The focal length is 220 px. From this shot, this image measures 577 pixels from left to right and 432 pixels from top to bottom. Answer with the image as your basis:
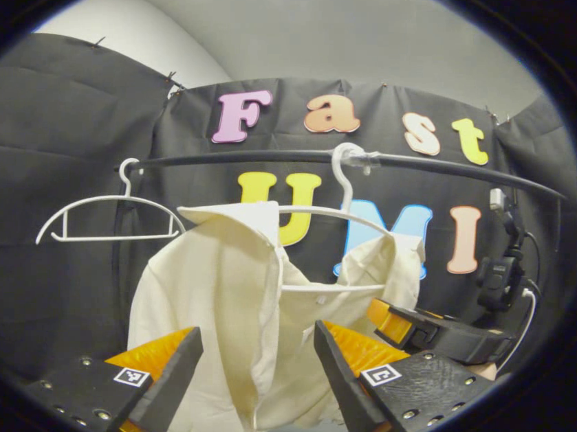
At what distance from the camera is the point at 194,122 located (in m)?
0.970

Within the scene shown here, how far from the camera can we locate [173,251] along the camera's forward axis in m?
0.179

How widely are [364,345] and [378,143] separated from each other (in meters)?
0.899

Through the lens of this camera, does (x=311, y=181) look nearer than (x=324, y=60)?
Yes

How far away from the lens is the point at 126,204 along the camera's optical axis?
0.414m

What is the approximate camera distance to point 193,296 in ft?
0.584

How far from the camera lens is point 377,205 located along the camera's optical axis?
31.83 inches

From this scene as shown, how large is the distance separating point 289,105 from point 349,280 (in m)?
0.914

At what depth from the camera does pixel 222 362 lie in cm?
18.2

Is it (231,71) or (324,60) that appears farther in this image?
(231,71)

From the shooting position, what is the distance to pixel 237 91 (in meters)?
0.943

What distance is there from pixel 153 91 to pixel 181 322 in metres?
1.388

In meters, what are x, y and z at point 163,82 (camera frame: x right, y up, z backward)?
(-0.736, 0.974, -0.961)

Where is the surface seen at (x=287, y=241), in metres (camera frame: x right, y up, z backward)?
(-0.001, -0.111, -0.844)

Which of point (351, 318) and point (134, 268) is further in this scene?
point (134, 268)

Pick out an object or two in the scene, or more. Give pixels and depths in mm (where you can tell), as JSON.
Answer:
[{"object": "white hanger", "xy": [346, 208]}, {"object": "cream shirt", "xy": [229, 297], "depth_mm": 195}, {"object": "black rail", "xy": [244, 156], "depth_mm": 311}]

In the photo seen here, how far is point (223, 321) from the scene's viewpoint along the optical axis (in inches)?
7.48

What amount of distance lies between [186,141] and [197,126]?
0.104 m
